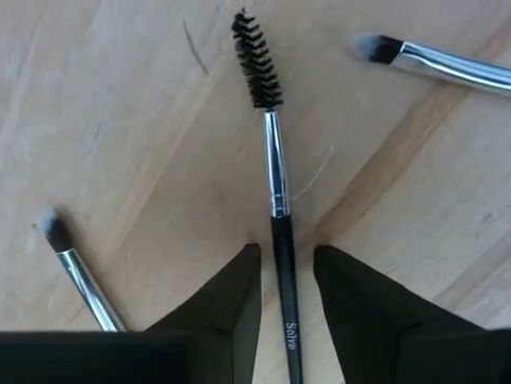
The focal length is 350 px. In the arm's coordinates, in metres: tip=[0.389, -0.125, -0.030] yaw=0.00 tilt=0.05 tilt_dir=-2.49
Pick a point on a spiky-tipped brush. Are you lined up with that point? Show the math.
Spiky-tipped brush: pixel (250, 44)
Going straight down, the gripper lands at: (287, 255)
Offset right in the image ~ -0.010 m
Offset up in the image ~ 0.061 m
Image right, in the arm's axes = (cos(yaw), sin(yaw)) = (cos(0.00), sin(0.00)) = (1.000, 0.000)
Image up, in the arm's axes = (-sin(yaw), cos(yaw)) = (0.000, 1.000)
Move = offset right * image right + offset up * image up = -0.010 * (1.000, 0.000) + 0.061 * (0.000, 1.000) = (-0.010, 0.061) m
Goal = tip + move = (0.389, -0.125) + (-0.010, 0.061) = (0.379, -0.064) m
Distance to move = sqrt((-0.010)**2 + 0.061**2) = 0.062 m
Lined up (within 0.02 m)? 0.062 >= 0.02, so no
